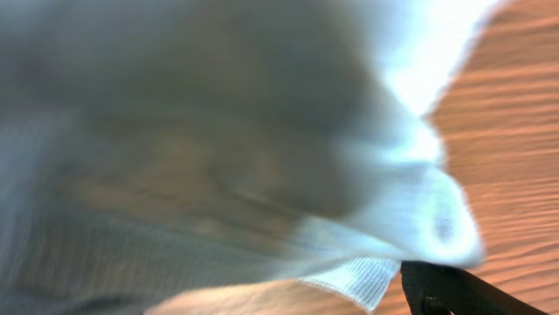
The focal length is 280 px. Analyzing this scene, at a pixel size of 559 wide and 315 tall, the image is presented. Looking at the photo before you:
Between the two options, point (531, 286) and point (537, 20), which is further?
point (531, 286)

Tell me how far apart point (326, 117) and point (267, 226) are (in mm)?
45

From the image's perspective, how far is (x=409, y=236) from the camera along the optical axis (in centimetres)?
11.6

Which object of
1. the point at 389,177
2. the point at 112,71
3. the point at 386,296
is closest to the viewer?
the point at 112,71

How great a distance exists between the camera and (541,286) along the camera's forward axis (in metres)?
0.146

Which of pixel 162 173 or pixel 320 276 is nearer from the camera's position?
pixel 162 173

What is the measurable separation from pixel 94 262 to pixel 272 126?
7.7cm

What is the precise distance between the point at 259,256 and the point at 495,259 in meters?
0.112

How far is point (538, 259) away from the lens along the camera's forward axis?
138mm

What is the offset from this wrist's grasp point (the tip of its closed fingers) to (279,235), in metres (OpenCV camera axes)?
(0.001, -0.005, 0.012)

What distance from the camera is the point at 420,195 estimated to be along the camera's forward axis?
110mm

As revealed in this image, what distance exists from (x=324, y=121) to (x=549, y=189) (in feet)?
0.355

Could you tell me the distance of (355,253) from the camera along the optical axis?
115mm

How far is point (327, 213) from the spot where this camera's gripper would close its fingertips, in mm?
26

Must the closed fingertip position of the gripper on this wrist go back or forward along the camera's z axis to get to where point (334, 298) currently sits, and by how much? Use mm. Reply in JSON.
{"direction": "forward", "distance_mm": 28}

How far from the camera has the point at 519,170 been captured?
4.50 inches

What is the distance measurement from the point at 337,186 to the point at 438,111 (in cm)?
4.4

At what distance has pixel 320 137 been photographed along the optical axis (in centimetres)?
9.8

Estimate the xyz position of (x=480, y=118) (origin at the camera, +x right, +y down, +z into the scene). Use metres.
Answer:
(0.074, -0.014, 0.102)

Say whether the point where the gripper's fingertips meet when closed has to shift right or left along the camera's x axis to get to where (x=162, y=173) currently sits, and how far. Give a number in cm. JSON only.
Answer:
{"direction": "left", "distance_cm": 3.8}

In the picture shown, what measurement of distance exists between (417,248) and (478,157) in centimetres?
4.4

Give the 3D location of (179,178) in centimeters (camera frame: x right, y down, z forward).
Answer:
(-3.3, 0.7, 9.7)

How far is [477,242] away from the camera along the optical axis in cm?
12.6

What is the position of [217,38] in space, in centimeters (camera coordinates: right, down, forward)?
(-1.7, -3.4, 8.1)

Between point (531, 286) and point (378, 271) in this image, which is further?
point (531, 286)

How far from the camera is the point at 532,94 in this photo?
0.335 ft

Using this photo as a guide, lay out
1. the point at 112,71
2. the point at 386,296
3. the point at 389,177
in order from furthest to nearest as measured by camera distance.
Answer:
the point at 386,296, the point at 389,177, the point at 112,71
